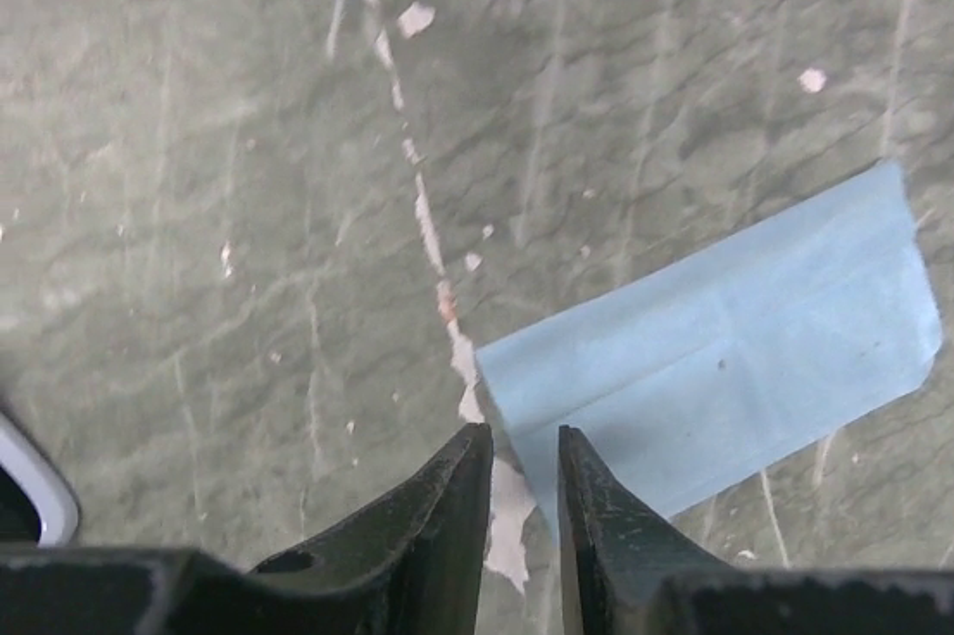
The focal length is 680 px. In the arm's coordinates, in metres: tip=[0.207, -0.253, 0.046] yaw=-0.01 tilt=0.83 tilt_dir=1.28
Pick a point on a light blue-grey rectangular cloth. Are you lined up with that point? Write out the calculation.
Light blue-grey rectangular cloth: pixel (708, 370)
Where the gripper would land, going straight down: (519, 418)
Gap right in the image ≈ 0.055 m
Gap up in the image ≈ 0.012 m
Image right, in the arm's axes = (cos(yaw), sin(yaw)) = (cos(-0.01), sin(-0.01)) = (1.000, -0.010)
Image up, in the arm's axes = (-sin(yaw), cos(yaw)) = (0.010, 1.000)
Move = gap right * image right + gap up * image up = 0.055 * (1.000, -0.010) + 0.012 * (0.010, 1.000) = (0.055, 0.011) m
Goal = tip + move = (0.207, -0.253) + (0.055, 0.011) = (0.262, -0.242) m
Distance to move = sqrt(0.055^2 + 0.011^2) = 0.056 m
Lined up (within 0.02 m)? 0.056 >= 0.02, so no
